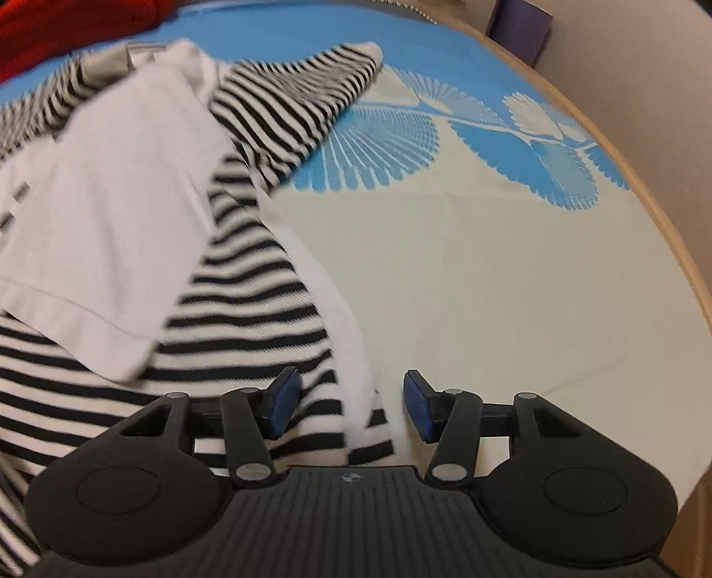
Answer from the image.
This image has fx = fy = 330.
Prompt: Say how far the surface at <405, 74> is from the surface at <198, 291>.
Response: 47.1 cm

Prompt: Say how far the surface at <604, 378> is from the surface at <298, 169>.
Response: 32.9 cm

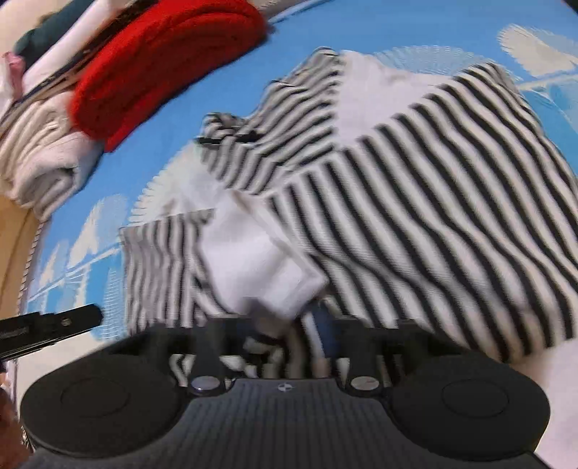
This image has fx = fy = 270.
Prompt: Say how far the surface at <199, 132> is from the surface at <337, 73>.
Response: 27.2 cm

Prompt: Say how far the surface at <69, 321> is from the surface at <150, 198>.
Response: 24.5 cm

